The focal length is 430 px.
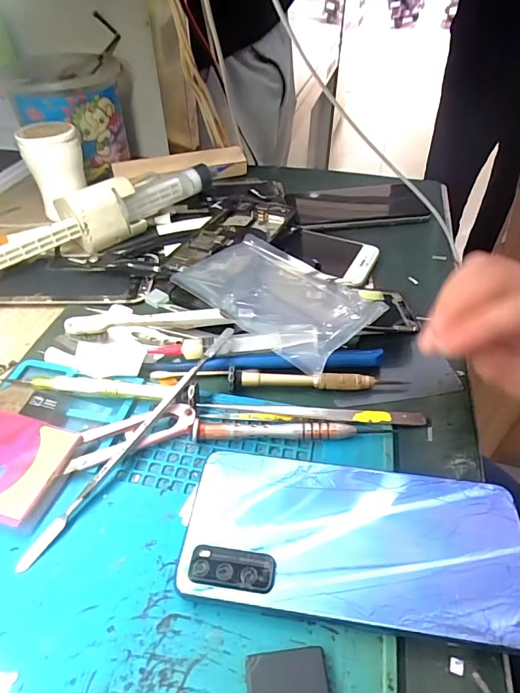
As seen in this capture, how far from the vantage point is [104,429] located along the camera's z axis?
0.816 feet

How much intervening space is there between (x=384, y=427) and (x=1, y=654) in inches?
8.36

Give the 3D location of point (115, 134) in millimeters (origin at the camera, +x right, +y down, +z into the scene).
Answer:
(-160, -234, 475)

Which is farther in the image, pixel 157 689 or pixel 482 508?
pixel 482 508

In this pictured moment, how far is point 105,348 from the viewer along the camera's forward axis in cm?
29.0

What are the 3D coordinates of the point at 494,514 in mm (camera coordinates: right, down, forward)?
(115, 82, 210)

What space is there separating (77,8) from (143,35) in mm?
76

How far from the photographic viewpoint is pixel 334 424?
0.250 meters

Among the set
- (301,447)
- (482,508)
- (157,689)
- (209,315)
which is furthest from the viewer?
(209,315)

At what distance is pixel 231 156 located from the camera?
1.652 feet

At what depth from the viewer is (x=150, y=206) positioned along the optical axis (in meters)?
0.416

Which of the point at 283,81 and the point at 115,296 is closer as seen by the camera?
the point at 115,296

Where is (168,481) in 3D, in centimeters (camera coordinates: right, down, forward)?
(-5.0, 7.4, 23.5)

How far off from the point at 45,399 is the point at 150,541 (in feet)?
0.364

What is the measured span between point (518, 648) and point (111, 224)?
0.396 m

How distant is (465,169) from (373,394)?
4.734ft

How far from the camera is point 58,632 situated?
0.608 feet

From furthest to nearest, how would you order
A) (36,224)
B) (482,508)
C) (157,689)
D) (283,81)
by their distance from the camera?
(283,81), (36,224), (482,508), (157,689)

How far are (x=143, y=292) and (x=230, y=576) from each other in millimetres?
231

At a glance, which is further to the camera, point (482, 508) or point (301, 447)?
point (301, 447)

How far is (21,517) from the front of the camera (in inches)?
8.38

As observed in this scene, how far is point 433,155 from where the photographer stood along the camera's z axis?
131.1 centimetres

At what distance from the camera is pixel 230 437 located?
24.9 centimetres
